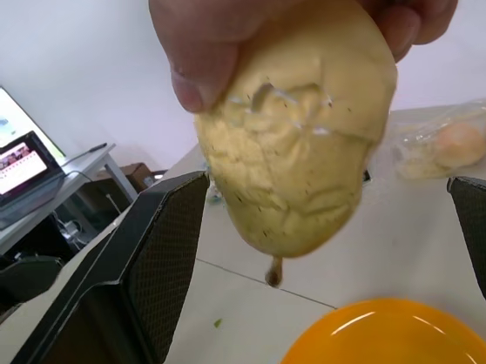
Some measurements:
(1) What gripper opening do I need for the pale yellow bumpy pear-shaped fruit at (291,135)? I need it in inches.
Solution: 2.3
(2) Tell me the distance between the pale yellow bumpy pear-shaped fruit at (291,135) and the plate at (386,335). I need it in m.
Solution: 0.287
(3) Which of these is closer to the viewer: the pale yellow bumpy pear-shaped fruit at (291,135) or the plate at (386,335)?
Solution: pale yellow bumpy pear-shaped fruit
